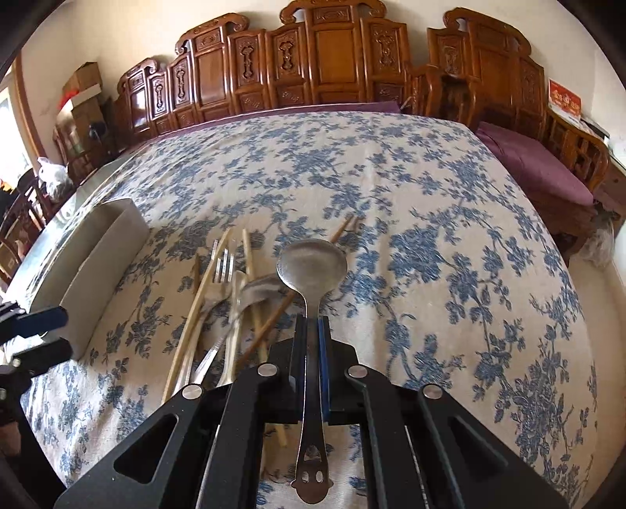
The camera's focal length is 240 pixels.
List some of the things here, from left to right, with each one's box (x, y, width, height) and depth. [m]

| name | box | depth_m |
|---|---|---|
| wooden chopstick | [161, 227, 70, 177] | 0.178 |
| metal fork | [174, 240, 60, 153] | 0.194 |
| wooden chopstick | [237, 215, 116, 154] | 0.160 |
| wooden chopstick | [242, 229, 46, 218] | 0.178 |

